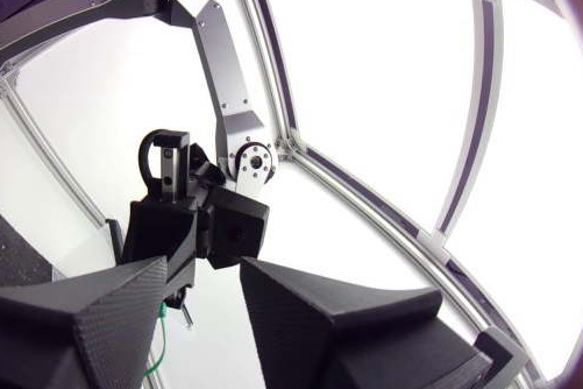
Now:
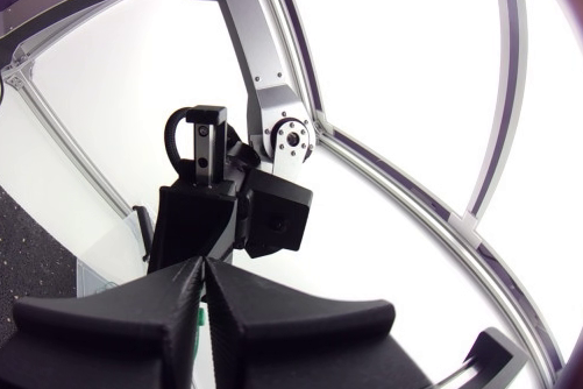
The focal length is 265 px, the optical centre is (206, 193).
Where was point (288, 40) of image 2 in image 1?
[266, 61]
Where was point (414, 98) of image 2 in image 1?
[385, 119]
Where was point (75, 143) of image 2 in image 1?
[54, 154]
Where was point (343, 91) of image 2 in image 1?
[317, 111]
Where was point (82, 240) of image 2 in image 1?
[58, 249]
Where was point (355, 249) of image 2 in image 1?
[323, 264]
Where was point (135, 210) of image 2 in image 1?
[108, 222]
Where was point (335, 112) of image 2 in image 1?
[310, 131]
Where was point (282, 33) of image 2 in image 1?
[260, 55]
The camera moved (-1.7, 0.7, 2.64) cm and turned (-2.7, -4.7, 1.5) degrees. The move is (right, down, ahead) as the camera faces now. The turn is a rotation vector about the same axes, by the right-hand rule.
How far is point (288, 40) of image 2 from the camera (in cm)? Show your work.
Same point in image 1: (266, 61)
Lens distortion: too large to triangulate
Estimated depth ≈ 70.1 cm
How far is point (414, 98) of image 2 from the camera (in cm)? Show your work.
Same point in image 1: (385, 119)
Lens distortion: too large to triangulate
Estimated depth ≈ 45.2 cm
